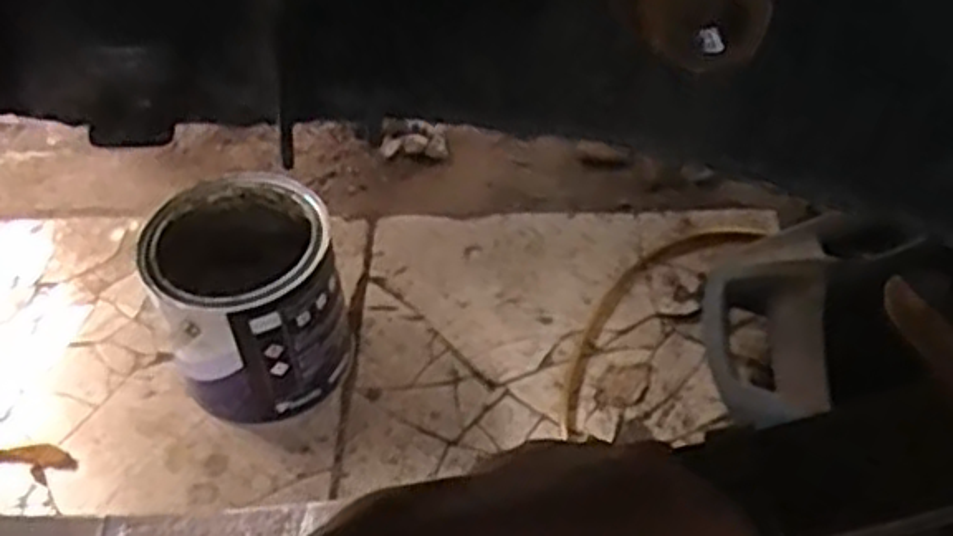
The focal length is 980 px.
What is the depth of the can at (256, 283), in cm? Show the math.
Edges: (243, 173), (243, 424)
Actual size ≈ 21.0 cm
Apparent size = 424 - 173 = 251 px
Depth = focal length × actual size / apparent size = 980 × 21.0 / 251 = 82.0 cm
